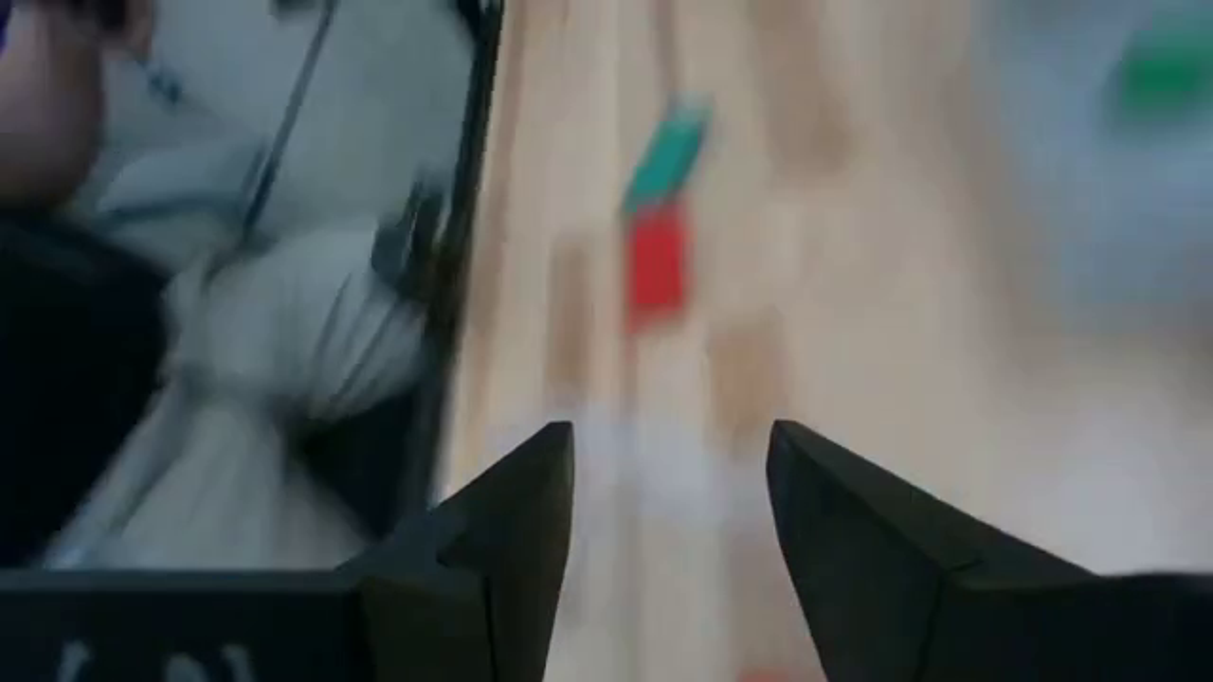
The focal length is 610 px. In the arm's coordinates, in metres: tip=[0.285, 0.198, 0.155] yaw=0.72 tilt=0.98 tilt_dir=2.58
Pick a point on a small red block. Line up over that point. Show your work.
Small red block: at (658, 228)
Going straight down, the gripper lands at: (799, 594)
Error right in the image ≈ -0.043 m
Error up in the image ≈ 0.184 m
Image right, in the arm's axes = (cos(yaw), sin(yaw)) = (cos(0.72), sin(0.72)) = (0.752, 0.659)
Image up, in the arm's axes = (-sin(yaw), cos(yaw)) = (-0.659, 0.752)
Move = error right × image right + error up × image up = -0.043 × (0.752, 0.659) + 0.184 × (-0.659, 0.752) = (-0.154, 0.110) m
Goal = tip + move = (0.285, 0.198) + (-0.154, 0.110) = (0.131, 0.308) m
Length of the move = √((-0.154)² + 0.110²) = 0.189 m
Lined up before moving (within 0.02 m)? 0.189 ≥ 0.02, so no
